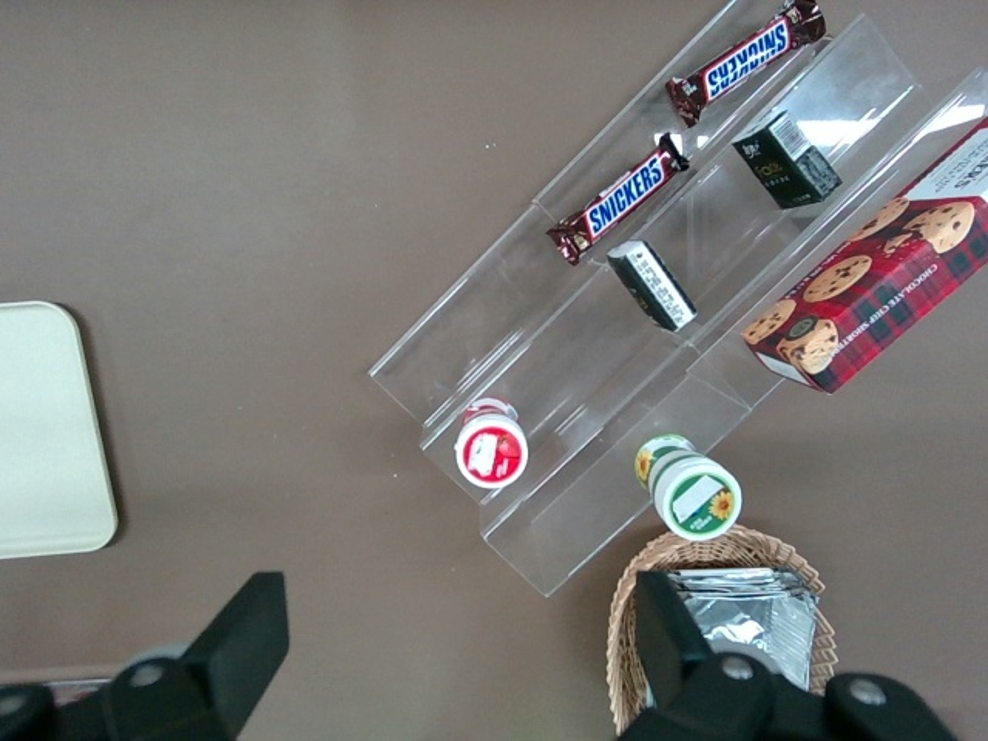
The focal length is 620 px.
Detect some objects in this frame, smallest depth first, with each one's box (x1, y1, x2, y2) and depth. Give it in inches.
- green-lidded white bottle: [634, 434, 743, 540], 15.2 in
- red-lidded white bottle: [454, 398, 528, 489], 16.3 in
- chocolate bar: [608, 241, 696, 332], 17.0 in
- small black box: [733, 111, 841, 208], 17.7 in
- chocolate bar: [546, 134, 689, 266], 19.8 in
- silver foil package: [668, 568, 818, 690], 23.0 in
- clear plastic organizer: [372, 3, 963, 594], 24.0 in
- wicker basket: [607, 525, 837, 733], 24.3 in

